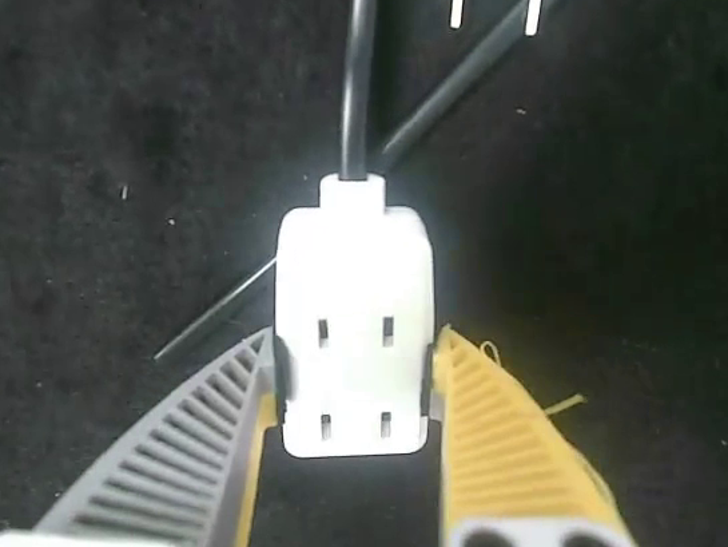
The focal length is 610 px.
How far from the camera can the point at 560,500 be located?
0.271 ft

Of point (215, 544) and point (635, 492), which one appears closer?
point (215, 544)

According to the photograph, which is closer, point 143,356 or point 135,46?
point 135,46

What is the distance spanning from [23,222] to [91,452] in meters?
0.060

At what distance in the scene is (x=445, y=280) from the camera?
12.8 cm

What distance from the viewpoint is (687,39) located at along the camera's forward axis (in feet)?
0.349

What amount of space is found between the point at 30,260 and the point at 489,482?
0.326ft

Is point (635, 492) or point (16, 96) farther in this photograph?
point (635, 492)

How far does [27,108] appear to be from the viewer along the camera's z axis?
11.1 cm

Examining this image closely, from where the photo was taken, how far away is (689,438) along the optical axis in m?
0.146

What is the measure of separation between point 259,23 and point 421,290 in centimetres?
5.5

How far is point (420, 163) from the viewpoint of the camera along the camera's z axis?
11.6 cm

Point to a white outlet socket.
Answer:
(354,284)

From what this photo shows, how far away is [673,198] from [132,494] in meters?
0.108

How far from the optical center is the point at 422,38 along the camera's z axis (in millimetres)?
106

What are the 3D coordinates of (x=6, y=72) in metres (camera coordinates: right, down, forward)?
(-0.064, -0.036, 0.108)

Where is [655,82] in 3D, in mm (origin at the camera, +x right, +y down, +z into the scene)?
(52, -34, 109)

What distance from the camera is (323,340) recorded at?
0.372ft
